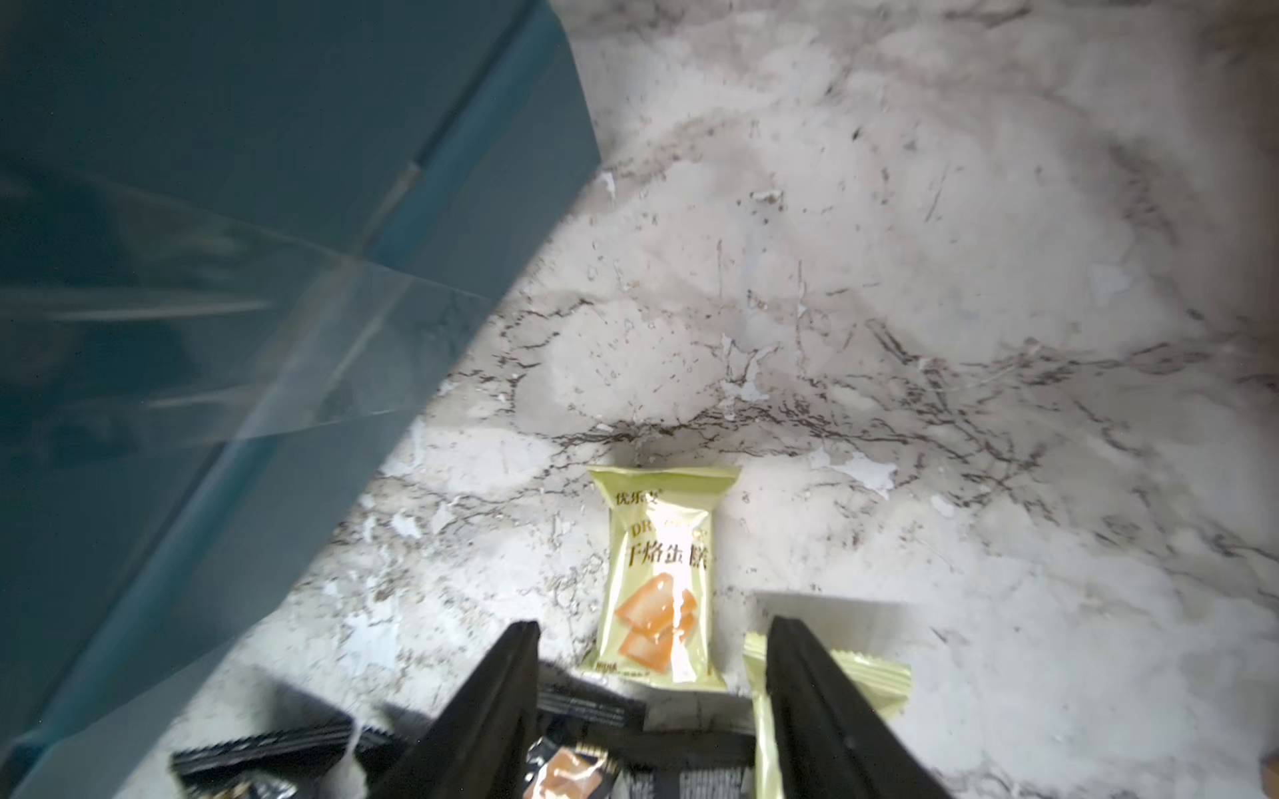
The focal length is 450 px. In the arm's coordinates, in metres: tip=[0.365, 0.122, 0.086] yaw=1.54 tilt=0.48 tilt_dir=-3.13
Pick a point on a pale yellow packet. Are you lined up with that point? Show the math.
Pale yellow packet: pixel (655, 625)
Where the gripper would land: (649, 556)
Error right in the image ≈ 0.002 m
Error up in the image ≈ -0.023 m
Image right, in the arm's axes = (cos(yaw), sin(yaw)) = (cos(1.54), sin(1.54)) = (0.031, 1.000)
Image up, in the arm's axes = (-sin(yaw), cos(yaw)) = (-1.000, 0.031)
Move = error right × image right + error up × image up = 0.002 × (0.031, 1.000) + (-0.023) × (-1.000, 0.031) = (0.023, 0.001) m
Goal = tip + move = (0.365, 0.122) + (0.023, 0.001) = (0.388, 0.123) m
Length of the move = √(0.023² + 0.001²) = 0.023 m
Lined up (within 0.02 m)? 0.023 ≥ 0.02, so no
